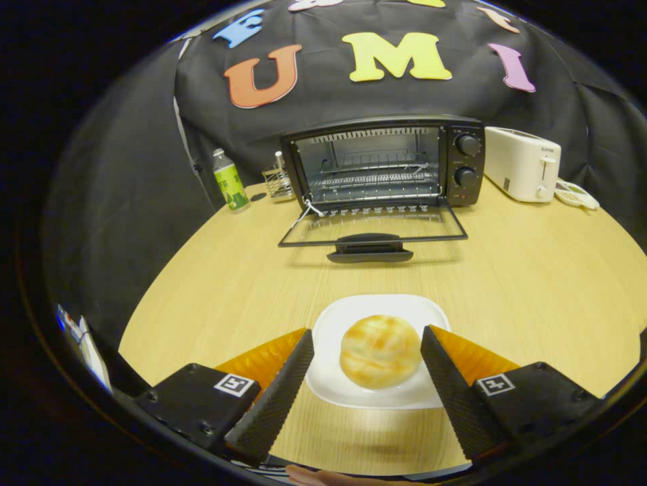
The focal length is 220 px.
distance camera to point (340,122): 0.302 m.
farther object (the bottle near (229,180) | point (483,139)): The bottle near (229,180).
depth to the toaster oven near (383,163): 0.495 m.
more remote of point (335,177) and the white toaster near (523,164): Point (335,177).
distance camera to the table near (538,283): 0.171 m.
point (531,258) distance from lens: 0.205 m.
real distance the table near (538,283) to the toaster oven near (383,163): 0.447 m.
